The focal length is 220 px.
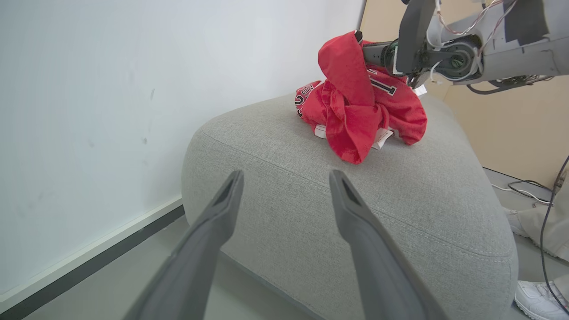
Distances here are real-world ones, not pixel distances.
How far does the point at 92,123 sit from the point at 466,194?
0.598 meters

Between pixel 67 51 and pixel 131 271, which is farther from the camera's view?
pixel 131 271

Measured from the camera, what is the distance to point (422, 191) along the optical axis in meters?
0.294

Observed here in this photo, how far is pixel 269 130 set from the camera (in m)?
0.373

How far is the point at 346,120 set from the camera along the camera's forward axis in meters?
0.310

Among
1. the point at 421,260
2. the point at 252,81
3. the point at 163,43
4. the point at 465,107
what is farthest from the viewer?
the point at 465,107

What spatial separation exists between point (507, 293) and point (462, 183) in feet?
0.483

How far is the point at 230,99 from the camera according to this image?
0.613m

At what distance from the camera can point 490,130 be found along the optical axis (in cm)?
117.3

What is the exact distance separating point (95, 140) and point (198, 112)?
231mm

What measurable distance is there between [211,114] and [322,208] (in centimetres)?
42.9

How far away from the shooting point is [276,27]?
639mm

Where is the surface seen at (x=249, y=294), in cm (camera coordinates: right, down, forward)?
(-7.7, 26.7, 46.0)

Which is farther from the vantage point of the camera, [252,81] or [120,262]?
[252,81]

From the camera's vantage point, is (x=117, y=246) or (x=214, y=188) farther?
(x=117, y=246)

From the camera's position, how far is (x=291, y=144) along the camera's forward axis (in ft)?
1.139

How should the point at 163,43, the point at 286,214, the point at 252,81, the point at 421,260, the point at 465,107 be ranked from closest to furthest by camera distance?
1. the point at 421,260
2. the point at 286,214
3. the point at 163,43
4. the point at 252,81
5. the point at 465,107

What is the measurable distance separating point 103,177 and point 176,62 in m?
0.272

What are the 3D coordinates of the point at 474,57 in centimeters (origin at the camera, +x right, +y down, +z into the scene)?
(22.2, -13.3, 24.2)

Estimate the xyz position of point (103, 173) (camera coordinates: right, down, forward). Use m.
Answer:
(-0.350, 0.006, 0.403)

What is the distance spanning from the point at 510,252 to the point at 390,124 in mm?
228

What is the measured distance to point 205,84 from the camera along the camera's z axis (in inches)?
20.59

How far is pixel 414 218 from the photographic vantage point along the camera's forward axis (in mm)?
272
